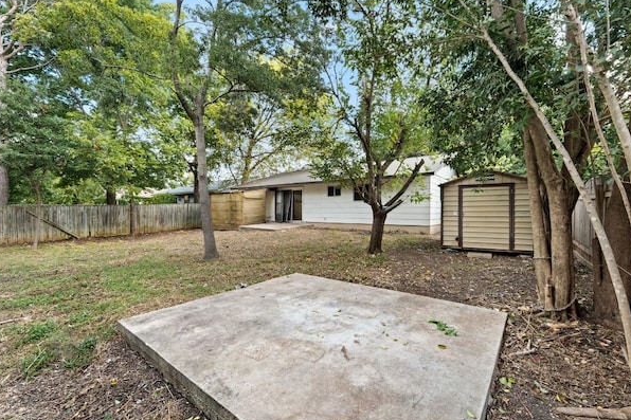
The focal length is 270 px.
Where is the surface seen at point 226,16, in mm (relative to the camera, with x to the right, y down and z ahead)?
(-1550, -3380, 4764)

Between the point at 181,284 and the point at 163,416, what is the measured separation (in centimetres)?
302

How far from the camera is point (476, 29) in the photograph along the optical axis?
2.21 meters

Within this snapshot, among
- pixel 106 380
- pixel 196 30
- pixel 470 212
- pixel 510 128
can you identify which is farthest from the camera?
pixel 470 212

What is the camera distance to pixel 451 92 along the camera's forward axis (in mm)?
3495

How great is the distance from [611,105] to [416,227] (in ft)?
31.1

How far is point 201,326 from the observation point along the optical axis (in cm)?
262

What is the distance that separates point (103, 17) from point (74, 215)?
7.16 metres

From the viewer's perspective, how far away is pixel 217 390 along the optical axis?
1.65 metres

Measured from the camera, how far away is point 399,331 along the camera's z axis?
2.40 meters

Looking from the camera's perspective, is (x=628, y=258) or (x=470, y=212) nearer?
(x=628, y=258)

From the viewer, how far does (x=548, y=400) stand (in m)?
1.70

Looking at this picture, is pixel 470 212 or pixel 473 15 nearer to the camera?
pixel 473 15

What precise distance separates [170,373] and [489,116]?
3.86 metres

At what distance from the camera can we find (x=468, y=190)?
6362 mm

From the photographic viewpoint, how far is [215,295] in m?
3.62

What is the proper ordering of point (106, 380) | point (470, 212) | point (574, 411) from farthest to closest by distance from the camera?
point (470, 212) > point (106, 380) > point (574, 411)

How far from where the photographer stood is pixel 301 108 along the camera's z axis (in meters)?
6.03

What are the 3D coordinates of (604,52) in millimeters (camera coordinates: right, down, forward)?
(1767, -964, 1588)

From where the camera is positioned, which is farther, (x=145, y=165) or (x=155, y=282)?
(x=145, y=165)

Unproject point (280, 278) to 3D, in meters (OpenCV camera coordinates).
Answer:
(-0.57, 1.12, 4.37)

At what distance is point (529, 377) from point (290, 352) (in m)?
1.81

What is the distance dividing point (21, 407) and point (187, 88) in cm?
586
